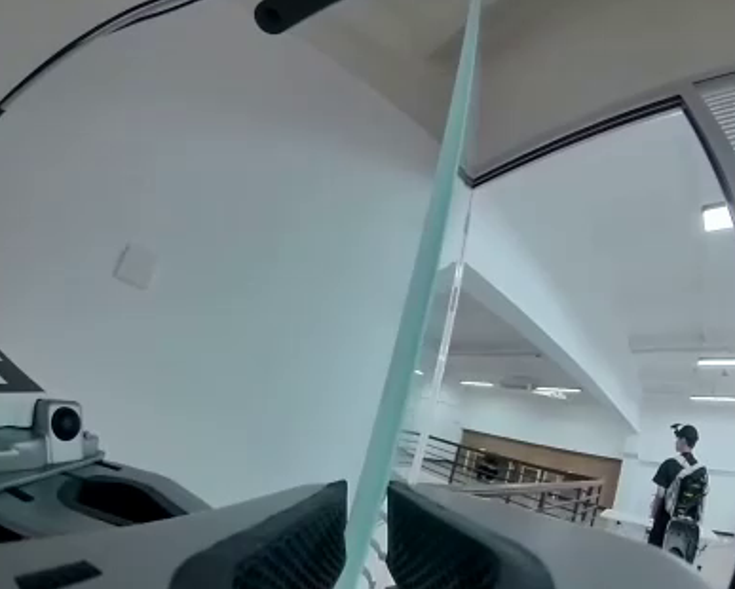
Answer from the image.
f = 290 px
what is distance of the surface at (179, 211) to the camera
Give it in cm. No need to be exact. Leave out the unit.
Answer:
64
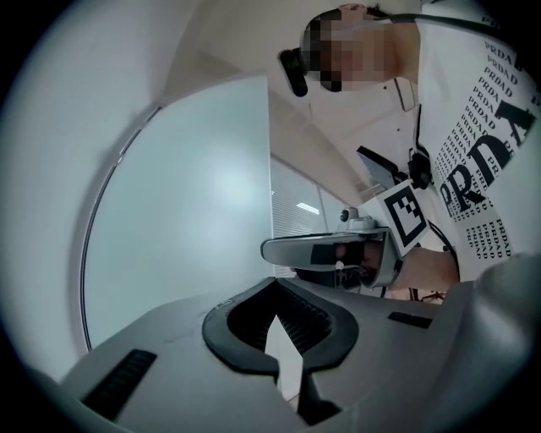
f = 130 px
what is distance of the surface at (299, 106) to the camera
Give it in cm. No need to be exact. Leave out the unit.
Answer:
182
